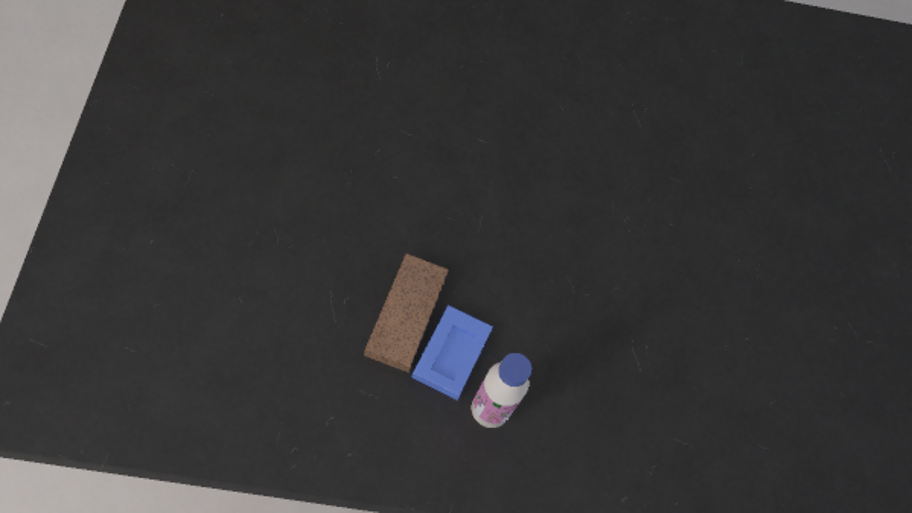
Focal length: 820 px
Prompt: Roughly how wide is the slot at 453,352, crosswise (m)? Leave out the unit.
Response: 0.028

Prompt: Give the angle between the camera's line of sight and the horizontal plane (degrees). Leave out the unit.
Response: 60

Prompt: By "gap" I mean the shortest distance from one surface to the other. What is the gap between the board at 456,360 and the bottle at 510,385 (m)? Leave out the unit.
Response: 0.015

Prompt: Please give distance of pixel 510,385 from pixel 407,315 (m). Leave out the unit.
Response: 0.173

